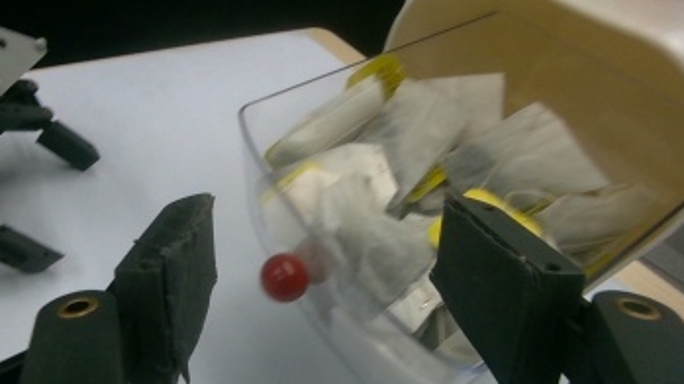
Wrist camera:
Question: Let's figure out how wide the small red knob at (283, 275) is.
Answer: 16 mm

